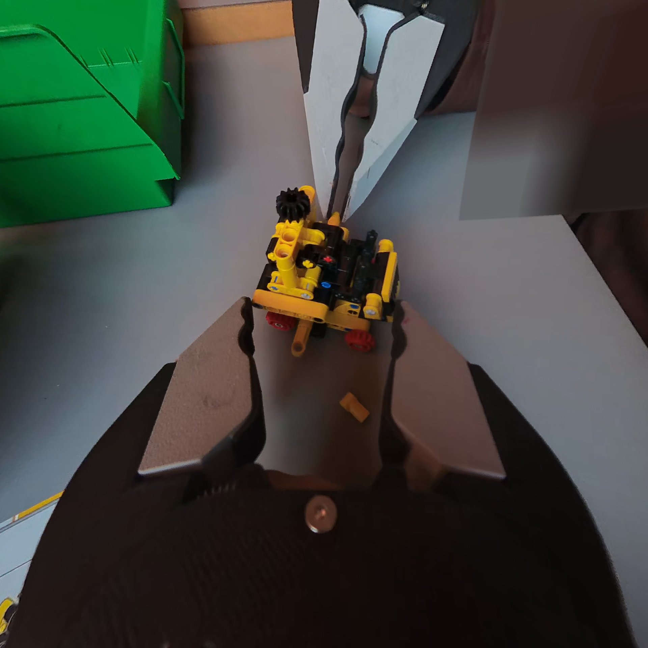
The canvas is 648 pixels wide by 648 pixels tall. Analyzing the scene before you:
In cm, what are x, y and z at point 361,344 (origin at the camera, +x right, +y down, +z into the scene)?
(2.1, 1.1, 14.9)

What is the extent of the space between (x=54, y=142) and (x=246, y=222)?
0.343 feet

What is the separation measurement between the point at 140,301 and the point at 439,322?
0.192m

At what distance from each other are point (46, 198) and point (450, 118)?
314mm

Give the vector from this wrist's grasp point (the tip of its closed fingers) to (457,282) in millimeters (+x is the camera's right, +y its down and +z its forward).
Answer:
(89, -12, 29)

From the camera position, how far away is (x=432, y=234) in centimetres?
19.5

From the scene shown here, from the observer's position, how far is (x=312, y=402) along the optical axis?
6.05 inches

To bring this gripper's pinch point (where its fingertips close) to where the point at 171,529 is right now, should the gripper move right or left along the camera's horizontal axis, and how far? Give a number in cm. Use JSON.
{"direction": "left", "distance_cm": 2.7}

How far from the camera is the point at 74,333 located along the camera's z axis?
0.167 m

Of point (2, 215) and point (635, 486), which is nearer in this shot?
point (635, 486)

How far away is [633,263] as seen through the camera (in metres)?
0.185

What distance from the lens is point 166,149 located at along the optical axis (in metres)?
0.163

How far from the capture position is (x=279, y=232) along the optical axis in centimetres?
12.3

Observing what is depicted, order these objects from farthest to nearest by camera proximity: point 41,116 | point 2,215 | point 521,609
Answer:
point 2,215, point 41,116, point 521,609

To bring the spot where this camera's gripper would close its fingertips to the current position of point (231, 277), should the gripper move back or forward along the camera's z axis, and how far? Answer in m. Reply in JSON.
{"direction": "forward", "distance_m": 0.030}

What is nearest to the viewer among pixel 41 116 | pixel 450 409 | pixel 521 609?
pixel 521 609

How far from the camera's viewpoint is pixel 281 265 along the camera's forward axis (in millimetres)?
114

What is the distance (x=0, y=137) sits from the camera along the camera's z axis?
138 millimetres

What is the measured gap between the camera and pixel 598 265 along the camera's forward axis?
198 mm

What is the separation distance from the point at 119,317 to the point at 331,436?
15.0 cm

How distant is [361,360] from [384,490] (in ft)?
0.354

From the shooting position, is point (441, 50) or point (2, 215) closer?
point (441, 50)

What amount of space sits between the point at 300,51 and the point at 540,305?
0.662 feet

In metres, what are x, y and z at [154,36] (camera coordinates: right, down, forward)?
(-0.120, -0.202, 0.192)

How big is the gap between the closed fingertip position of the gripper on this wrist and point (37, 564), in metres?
0.129

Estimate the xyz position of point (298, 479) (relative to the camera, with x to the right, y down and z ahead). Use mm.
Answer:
(-13, 80, 140)

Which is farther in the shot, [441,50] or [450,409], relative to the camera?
[441,50]
